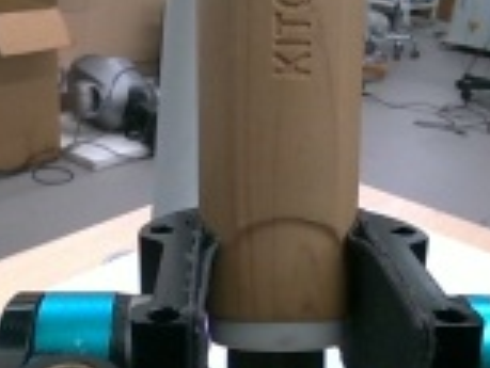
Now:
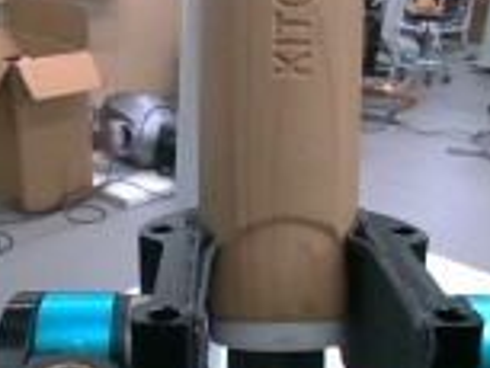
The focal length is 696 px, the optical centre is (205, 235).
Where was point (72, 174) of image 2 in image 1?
[39, 134]
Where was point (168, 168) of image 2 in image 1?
[137, 132]
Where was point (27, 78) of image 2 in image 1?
out of view
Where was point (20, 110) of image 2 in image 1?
out of view
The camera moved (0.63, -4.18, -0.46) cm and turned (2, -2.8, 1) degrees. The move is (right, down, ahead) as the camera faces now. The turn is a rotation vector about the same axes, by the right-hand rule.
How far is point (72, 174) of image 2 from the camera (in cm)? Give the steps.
Same point in image 1: (39, 134)
Lens distortion: small
Without the rotation = (39, 134) rotated by (-2, 2.8, -1) degrees = (74, 162)
Parallax in y = 162 − 174 = -12 px
Pixels from centre = 162 − 235 = -73 px
Depth = (focal length × move down − pixels from centre × move ahead) ÷ parallax = (696 × (-4.18) − (-73) × (-0.46)) ÷ (-12) = (-2909.28 − 33.58) ÷ (-12) = -2942.86 ÷ (-12) = 245.2 cm
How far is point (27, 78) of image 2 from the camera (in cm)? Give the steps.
Same point in image 1: out of view, so can't triangulate
Estimated depth ≈ 217.9 cm
